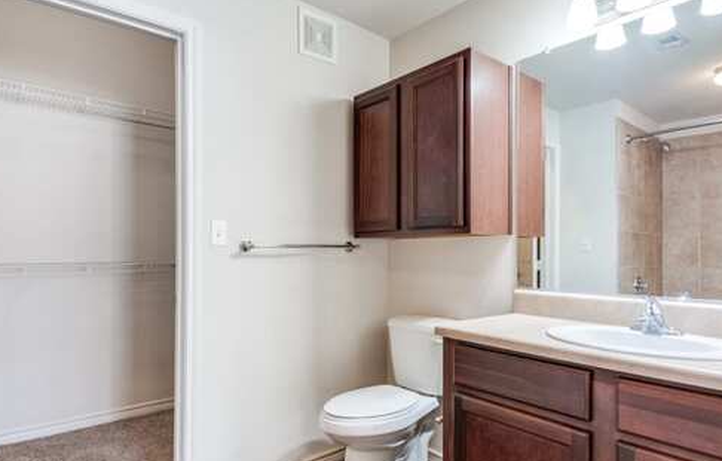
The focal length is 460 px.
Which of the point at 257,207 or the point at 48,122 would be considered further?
the point at 48,122

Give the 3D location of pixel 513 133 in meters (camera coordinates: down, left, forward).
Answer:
(-0.43, -0.68, 2.08)

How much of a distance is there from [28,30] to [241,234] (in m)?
1.97

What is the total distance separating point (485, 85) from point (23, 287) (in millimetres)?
2764

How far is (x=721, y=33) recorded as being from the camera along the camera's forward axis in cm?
157

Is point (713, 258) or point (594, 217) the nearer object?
point (713, 258)

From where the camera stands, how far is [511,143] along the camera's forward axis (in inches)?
81.9

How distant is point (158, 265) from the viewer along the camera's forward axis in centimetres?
320

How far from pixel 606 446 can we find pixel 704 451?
0.75ft

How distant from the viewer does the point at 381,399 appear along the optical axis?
1.97 metres

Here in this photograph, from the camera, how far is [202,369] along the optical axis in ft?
6.43

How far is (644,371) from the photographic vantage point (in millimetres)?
1120

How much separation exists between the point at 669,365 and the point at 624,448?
0.84 feet

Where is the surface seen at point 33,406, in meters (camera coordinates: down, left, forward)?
(1.04, 1.93, 2.71)

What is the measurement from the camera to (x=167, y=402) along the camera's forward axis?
3.21m

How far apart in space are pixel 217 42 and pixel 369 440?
5.92ft

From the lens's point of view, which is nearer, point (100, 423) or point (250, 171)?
point (250, 171)

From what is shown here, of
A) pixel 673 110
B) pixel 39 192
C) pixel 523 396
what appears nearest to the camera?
pixel 523 396

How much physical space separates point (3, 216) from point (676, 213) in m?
3.32

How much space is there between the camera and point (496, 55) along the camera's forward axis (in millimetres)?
2179

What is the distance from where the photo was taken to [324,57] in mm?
2451

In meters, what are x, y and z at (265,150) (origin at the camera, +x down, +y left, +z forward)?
(-0.37, 0.45, 2.21)

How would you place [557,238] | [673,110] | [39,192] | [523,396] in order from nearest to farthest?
1. [523,396]
2. [673,110]
3. [557,238]
4. [39,192]
